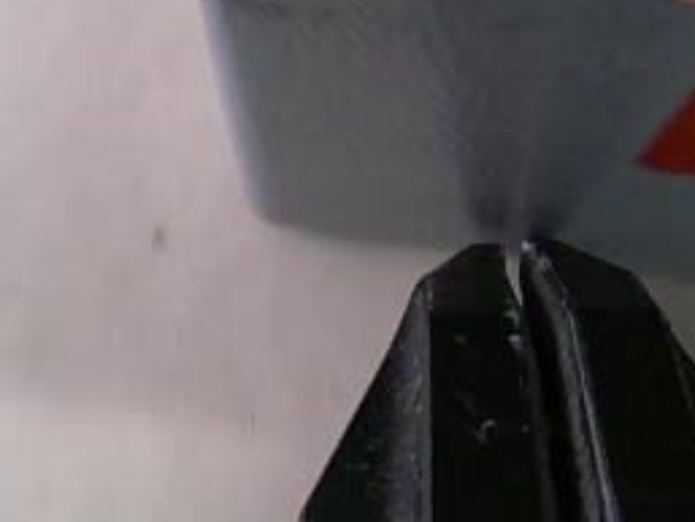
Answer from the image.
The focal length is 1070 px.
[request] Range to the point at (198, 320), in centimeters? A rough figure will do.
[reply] 11
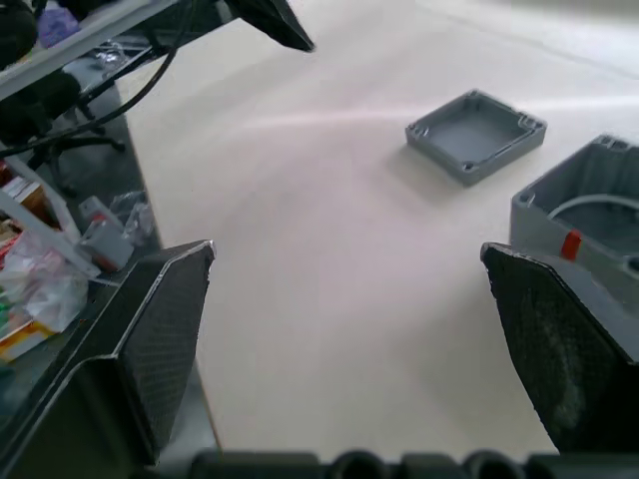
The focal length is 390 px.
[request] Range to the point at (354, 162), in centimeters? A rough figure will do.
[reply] 33
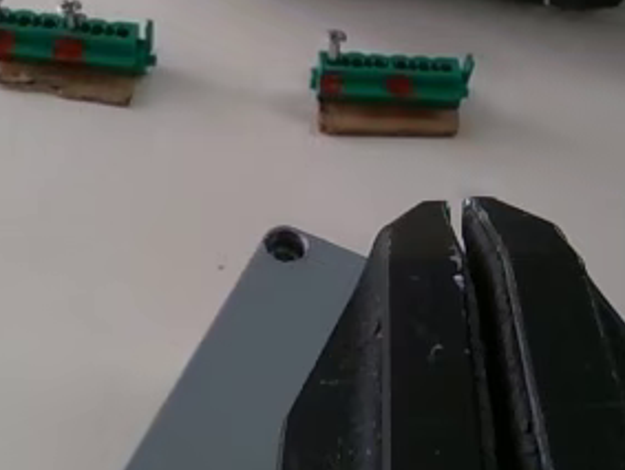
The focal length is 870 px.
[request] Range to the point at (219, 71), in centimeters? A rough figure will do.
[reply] 27
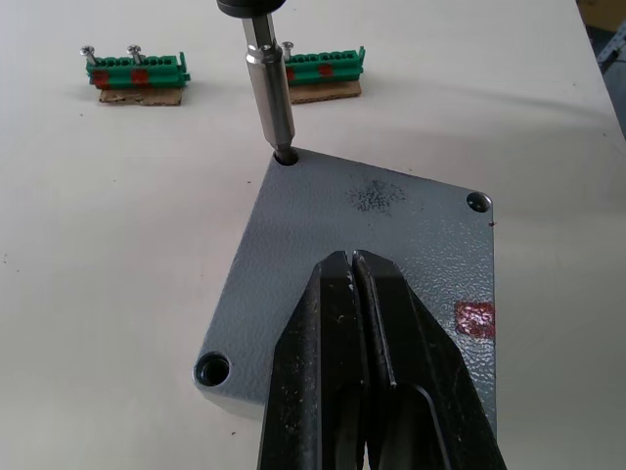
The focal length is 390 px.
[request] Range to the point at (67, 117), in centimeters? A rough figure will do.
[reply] 19
